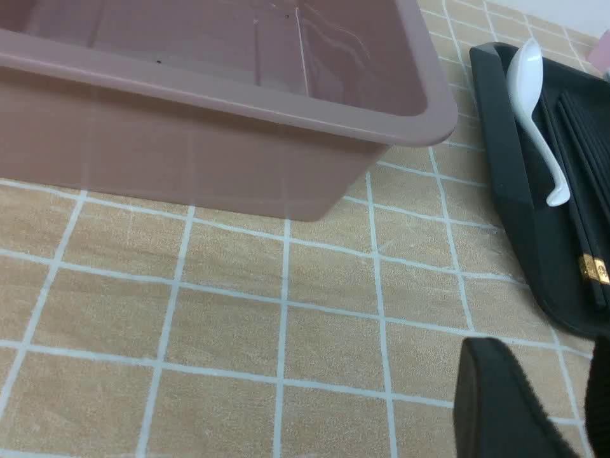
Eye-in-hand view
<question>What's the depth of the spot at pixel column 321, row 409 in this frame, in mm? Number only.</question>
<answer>242</answer>
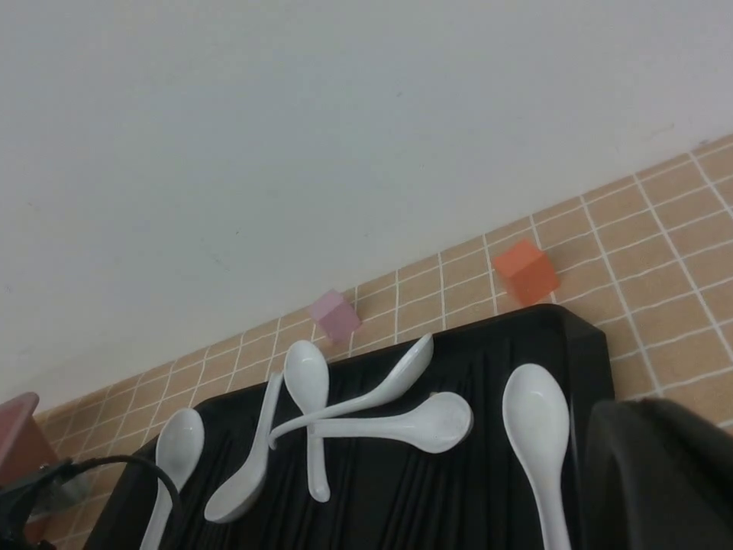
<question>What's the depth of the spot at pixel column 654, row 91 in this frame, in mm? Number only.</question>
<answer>594</answer>
